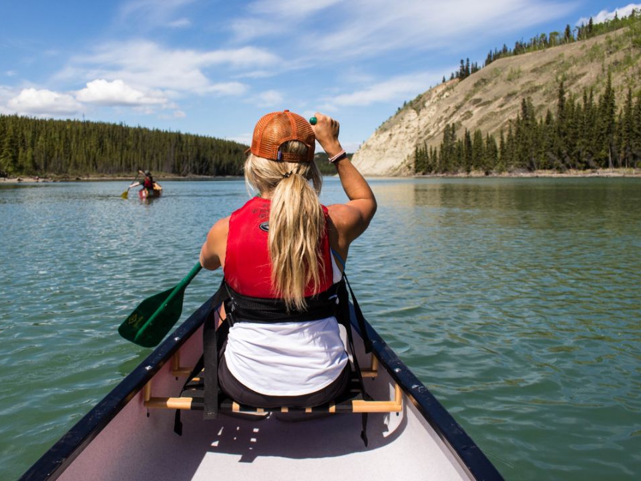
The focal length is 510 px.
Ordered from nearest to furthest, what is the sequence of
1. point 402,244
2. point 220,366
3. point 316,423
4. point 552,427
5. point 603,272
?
point 220,366 < point 316,423 < point 552,427 < point 603,272 < point 402,244

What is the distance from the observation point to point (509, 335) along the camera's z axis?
7.72 metres

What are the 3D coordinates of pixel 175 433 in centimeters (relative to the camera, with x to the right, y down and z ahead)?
(-102, 135, 359)

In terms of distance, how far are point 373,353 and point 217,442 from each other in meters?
1.31

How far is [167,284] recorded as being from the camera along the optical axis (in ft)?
36.9

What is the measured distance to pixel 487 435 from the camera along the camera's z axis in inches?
190

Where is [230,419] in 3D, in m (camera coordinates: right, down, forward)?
(-0.67, 1.34, 3.83)

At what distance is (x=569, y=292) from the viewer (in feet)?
34.0

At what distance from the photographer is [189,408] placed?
3.16 metres

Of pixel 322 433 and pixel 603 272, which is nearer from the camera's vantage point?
pixel 322 433

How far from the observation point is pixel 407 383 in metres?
3.25

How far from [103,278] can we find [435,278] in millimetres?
7572

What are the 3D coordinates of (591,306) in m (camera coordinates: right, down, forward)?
(4.81, 1.18, 9.26)

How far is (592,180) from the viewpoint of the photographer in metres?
71.1

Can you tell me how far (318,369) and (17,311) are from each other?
26.4ft

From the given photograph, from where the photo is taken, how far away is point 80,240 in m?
17.7

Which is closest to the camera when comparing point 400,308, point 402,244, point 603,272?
point 400,308

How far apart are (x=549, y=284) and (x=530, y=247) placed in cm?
501

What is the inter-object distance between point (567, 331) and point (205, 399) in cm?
659

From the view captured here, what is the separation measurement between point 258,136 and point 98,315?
7.05 m

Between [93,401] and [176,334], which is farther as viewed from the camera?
[93,401]

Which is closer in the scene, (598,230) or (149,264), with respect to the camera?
(149,264)

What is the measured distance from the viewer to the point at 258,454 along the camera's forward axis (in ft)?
11.4
